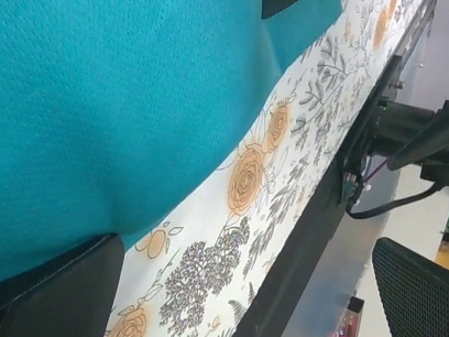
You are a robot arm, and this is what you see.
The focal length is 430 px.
Ignoring sideways offset, the patterned table cover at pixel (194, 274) is ahead of the fingertips along the gripper's pointing direction by 28 millimeters.
The fingertips would draw even with the teal cloth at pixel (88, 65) after a forward move of 13 millimeters.
With the gripper as reference, the patterned table cover sits to the left.
To bring the tool in line with the teal cloth, nudge it left.
